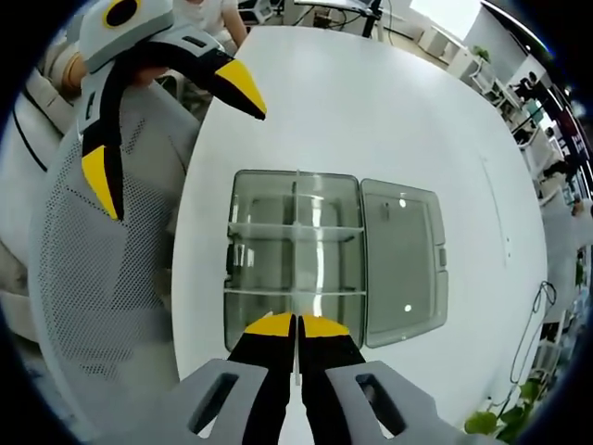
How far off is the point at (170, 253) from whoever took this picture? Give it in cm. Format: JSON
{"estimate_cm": 21.6}
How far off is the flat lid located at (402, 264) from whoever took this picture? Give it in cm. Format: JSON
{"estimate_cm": 18.2}
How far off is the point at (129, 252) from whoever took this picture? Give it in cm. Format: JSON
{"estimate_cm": 16.4}
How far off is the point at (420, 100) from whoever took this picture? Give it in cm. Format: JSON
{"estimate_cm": 30.8}
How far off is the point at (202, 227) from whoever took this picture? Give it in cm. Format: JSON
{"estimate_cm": 20.4}
